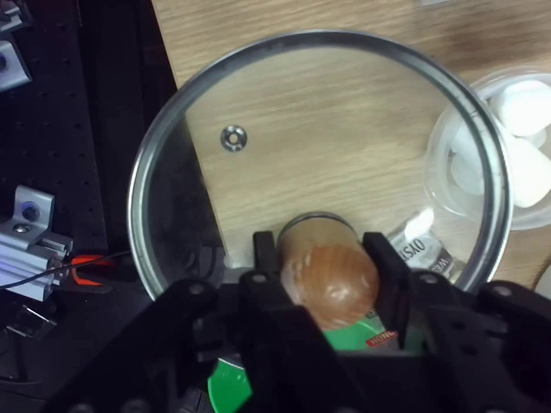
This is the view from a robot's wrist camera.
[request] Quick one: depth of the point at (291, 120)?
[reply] 324 millimetres
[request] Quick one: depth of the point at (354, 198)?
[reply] 343 millimetres
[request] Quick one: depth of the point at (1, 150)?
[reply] 361 millimetres
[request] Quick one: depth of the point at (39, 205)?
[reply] 373 millimetres
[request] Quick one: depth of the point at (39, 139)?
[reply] 356 millimetres
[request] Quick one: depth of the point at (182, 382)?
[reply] 109 millimetres
